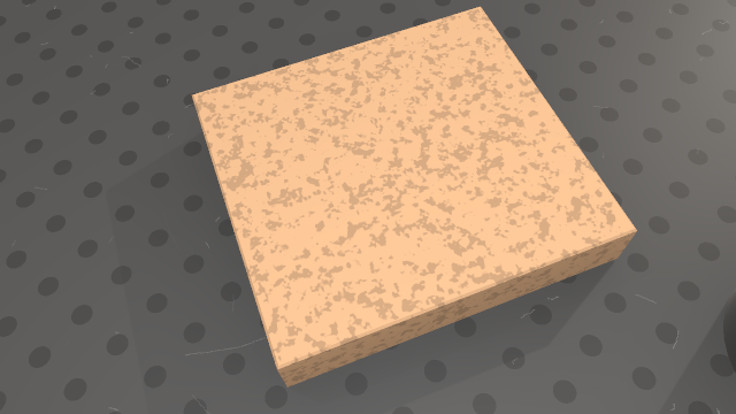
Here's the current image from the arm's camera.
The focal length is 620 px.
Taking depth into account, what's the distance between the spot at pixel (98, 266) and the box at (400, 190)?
Roughly 116 mm
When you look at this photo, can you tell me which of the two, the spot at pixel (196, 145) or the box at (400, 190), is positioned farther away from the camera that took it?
The spot at pixel (196, 145)
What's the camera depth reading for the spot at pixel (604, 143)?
Roughly 249 mm
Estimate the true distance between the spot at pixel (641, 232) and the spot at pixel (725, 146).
Roughly 56 mm
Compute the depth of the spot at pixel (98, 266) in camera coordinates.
Roughly 229 mm
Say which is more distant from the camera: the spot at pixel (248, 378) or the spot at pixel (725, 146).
The spot at pixel (725, 146)
